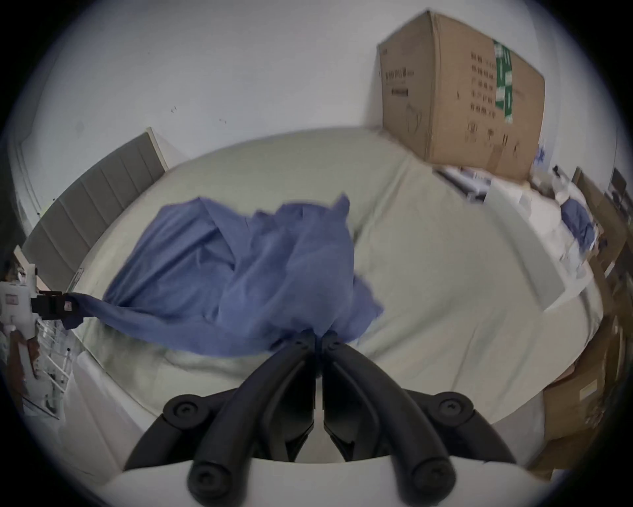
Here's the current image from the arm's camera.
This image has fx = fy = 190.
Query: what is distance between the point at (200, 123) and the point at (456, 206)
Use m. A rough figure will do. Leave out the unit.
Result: 1.35
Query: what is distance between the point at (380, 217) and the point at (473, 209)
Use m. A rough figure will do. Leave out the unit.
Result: 0.23
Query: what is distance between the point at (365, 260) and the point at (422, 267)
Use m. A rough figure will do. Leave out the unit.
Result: 0.08
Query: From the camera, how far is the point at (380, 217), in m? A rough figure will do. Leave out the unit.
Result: 0.31
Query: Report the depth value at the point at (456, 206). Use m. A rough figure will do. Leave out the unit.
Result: 0.31
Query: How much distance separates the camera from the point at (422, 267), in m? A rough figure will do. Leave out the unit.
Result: 0.23
